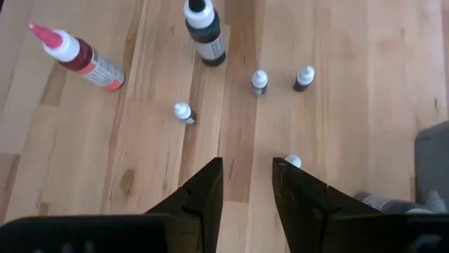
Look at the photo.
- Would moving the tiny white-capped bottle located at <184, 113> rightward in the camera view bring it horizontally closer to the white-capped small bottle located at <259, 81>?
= yes
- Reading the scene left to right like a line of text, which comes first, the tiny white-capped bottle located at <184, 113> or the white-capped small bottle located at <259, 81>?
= the tiny white-capped bottle
